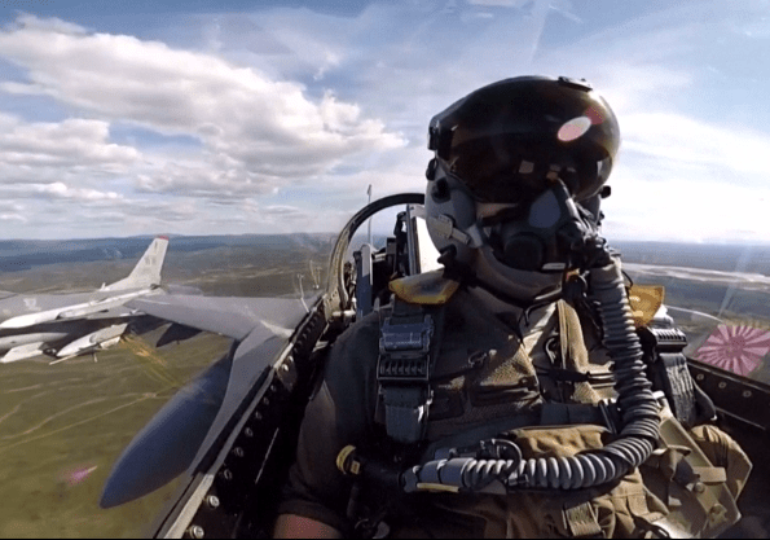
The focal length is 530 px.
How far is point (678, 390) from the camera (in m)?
0.829
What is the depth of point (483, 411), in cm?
72.4
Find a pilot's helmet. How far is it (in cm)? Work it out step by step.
Position in the image: (517, 149)
Endpoints: (426, 193), (610, 110)
Span in the image = sqrt((610 - 426)^2 + (193 - 110)^2) = 202 px
Actual span: about 29.0 cm
Distance = focal length * actual span / span in the image = 530 * 29.0 / 202 = 76.1 cm
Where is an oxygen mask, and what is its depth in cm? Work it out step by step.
Position in the image: (540, 232)
Endpoints: (484, 233), (597, 229)
Span in the image = sqrt((597 - 484)^2 + (233 - 229)^2) = 113 px
Actual span: about 15.5 cm
Distance = focal length * actual span / span in the image = 530 * 15.5 / 113 = 72.7 cm
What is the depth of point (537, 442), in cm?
63.7
